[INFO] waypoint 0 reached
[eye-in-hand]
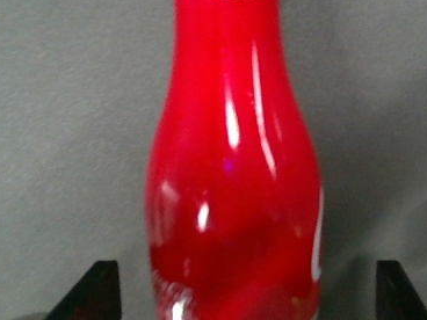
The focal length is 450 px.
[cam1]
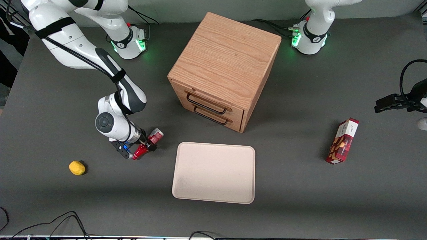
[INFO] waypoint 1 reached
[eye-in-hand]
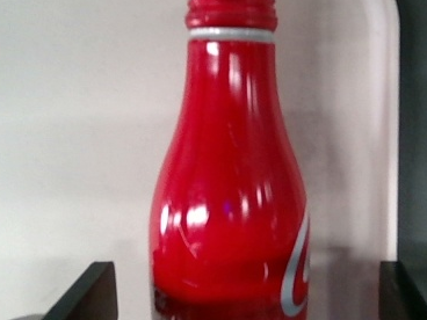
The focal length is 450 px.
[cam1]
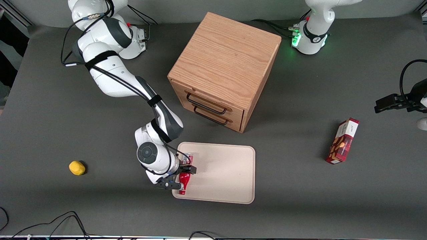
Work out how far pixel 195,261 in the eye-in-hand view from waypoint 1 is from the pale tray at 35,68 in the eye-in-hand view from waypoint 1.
11.4 centimetres
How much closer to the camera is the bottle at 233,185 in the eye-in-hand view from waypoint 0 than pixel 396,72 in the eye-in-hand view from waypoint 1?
4.0 centimetres
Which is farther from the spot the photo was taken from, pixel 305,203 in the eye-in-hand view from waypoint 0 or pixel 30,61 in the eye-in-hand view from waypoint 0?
pixel 30,61 in the eye-in-hand view from waypoint 0
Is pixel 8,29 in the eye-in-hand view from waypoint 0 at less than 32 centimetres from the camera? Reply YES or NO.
YES
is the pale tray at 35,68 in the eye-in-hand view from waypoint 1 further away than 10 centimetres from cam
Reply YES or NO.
YES
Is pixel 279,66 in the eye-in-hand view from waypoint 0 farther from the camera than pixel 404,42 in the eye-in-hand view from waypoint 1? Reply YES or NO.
NO
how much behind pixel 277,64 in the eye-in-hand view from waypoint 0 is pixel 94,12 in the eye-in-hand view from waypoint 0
2.5 centimetres
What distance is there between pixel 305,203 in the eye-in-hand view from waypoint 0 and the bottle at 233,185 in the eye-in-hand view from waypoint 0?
2.2 centimetres
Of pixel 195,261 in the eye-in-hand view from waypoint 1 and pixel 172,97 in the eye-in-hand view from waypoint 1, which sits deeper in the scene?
pixel 172,97 in the eye-in-hand view from waypoint 1
